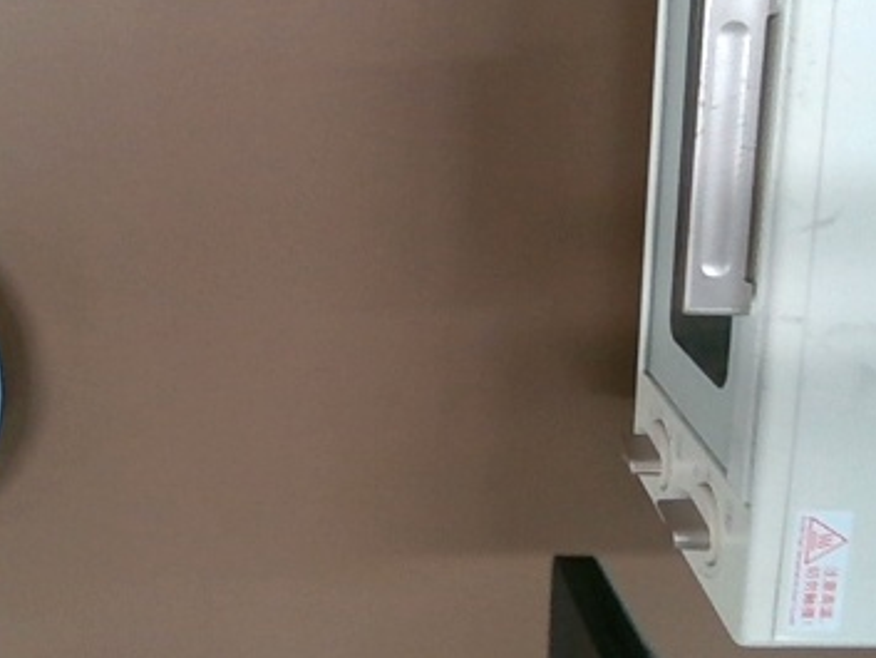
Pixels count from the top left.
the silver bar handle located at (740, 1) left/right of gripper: Right.
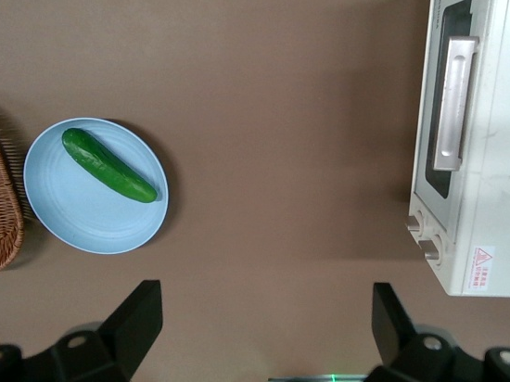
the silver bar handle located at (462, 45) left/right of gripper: Right.
